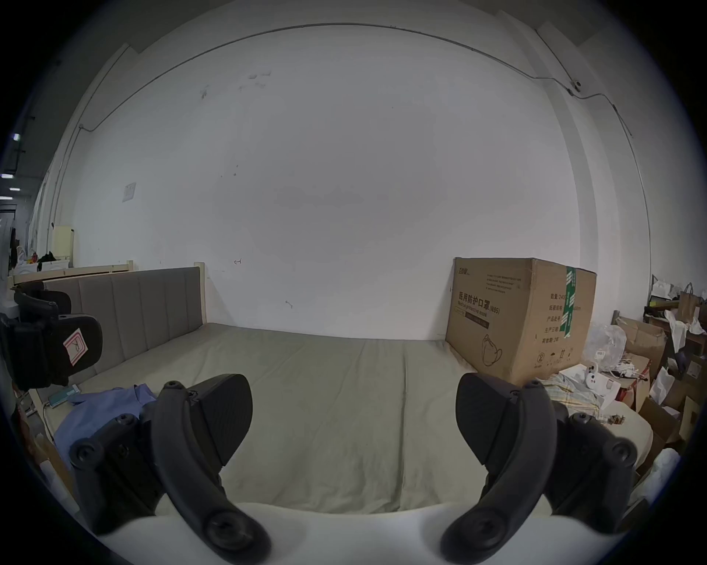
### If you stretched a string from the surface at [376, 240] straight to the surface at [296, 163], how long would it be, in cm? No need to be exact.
approx 65 cm

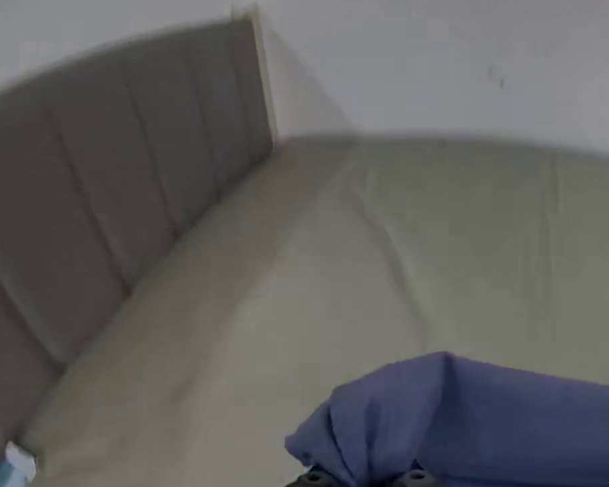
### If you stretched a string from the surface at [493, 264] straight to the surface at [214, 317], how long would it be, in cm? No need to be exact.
approx 36 cm

